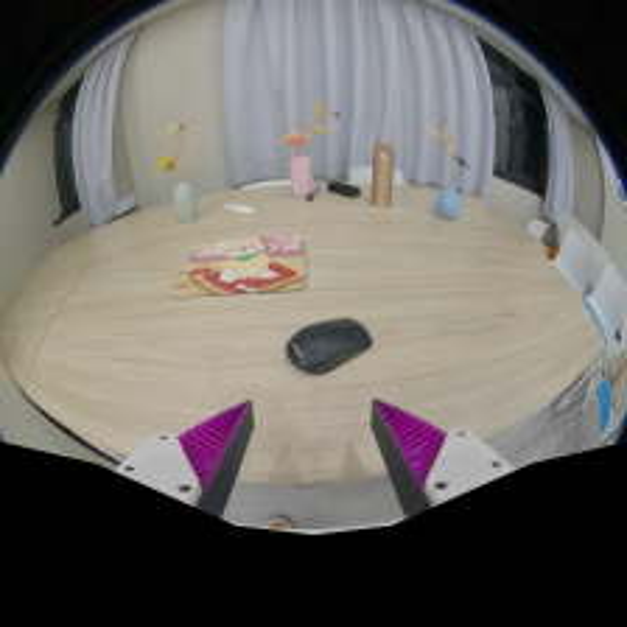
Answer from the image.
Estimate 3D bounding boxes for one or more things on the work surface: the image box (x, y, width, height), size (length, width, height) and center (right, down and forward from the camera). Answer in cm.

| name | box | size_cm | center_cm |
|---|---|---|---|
| black computer mouse | [286, 319, 86, 56] | [10.0, 5.2, 3.0] | [2.0, 4.0, 29.7] |

